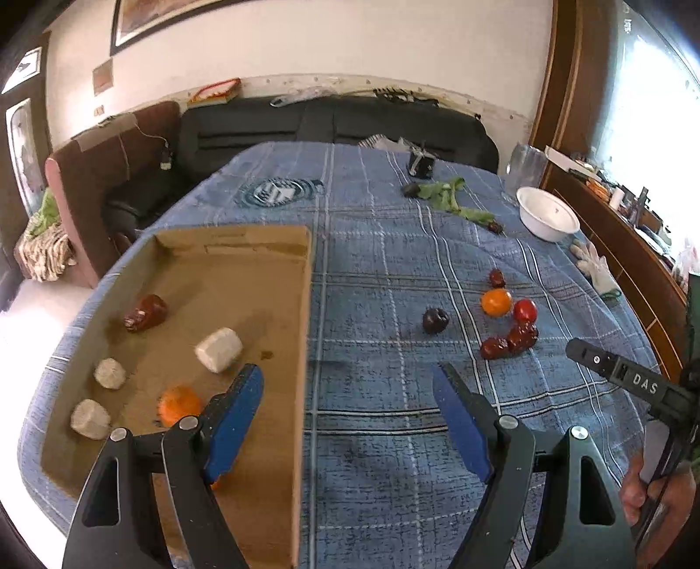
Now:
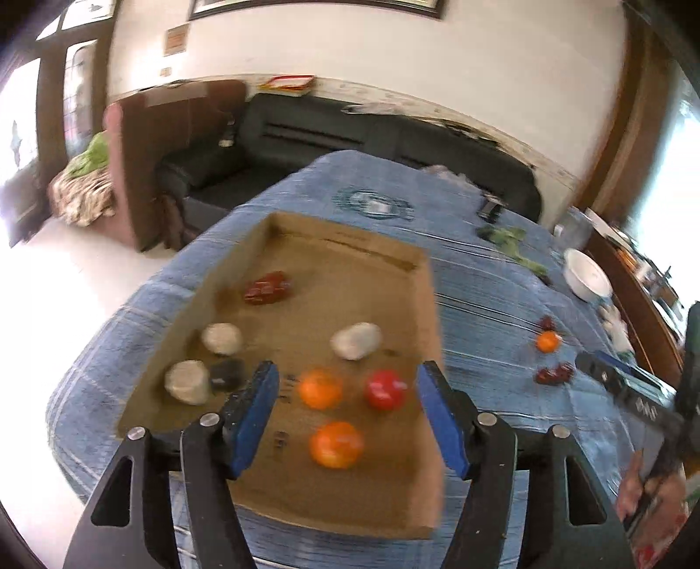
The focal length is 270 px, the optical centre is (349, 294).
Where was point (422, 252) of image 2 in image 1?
[309, 231]
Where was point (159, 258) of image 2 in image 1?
hidden
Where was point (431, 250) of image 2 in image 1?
[334, 225]
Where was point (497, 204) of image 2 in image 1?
[426, 157]
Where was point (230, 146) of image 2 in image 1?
[170, 168]
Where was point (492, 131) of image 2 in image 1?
[429, 89]
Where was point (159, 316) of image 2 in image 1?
[69, 360]
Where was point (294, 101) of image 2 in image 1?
[222, 108]
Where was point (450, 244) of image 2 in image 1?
[363, 213]
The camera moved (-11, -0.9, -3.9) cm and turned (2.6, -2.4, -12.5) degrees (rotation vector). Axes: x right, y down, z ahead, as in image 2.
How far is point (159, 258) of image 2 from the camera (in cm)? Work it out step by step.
In image 1: hidden, so can't triangulate
Depth: about 123.6 cm
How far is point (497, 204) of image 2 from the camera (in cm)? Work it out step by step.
In image 1: (426, 157)
Lens distortion: too large to triangulate
Depth: about 53.7 cm
